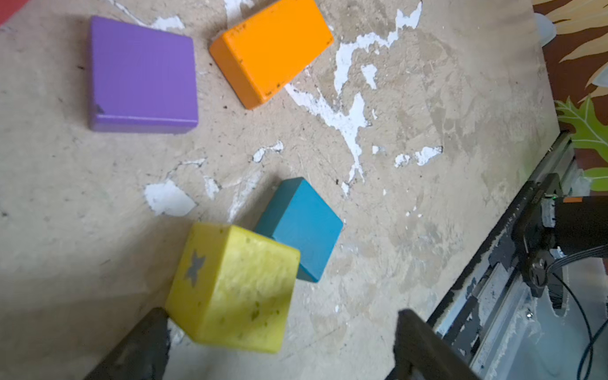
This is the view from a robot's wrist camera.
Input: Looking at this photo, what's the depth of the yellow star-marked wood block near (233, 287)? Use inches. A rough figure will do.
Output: 3 inches
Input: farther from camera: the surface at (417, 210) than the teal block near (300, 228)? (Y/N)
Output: Y
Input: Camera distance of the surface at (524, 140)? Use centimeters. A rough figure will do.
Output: 40 centimeters
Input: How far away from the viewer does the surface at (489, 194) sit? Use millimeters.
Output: 302 millimeters
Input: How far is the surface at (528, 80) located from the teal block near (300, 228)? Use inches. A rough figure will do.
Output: 19 inches
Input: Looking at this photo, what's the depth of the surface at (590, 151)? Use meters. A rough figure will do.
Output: 0.58 meters
